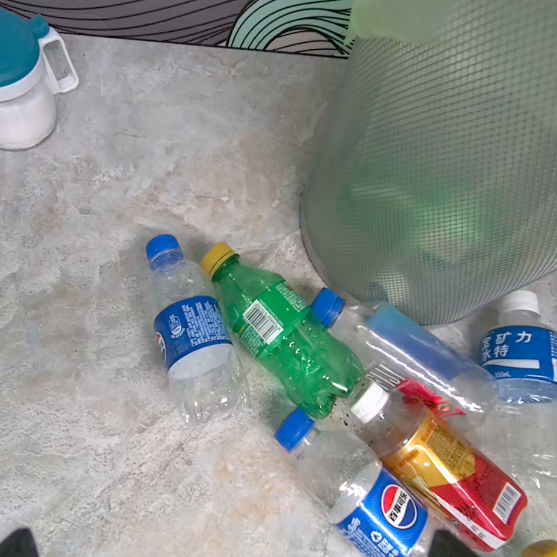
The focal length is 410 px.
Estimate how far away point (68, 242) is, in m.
0.380
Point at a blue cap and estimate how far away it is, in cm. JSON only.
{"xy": [330, 303], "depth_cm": 35.1}
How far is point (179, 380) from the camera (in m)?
0.314
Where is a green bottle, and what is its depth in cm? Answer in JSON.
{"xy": [318, 371], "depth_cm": 31.6}
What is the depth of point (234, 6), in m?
0.489
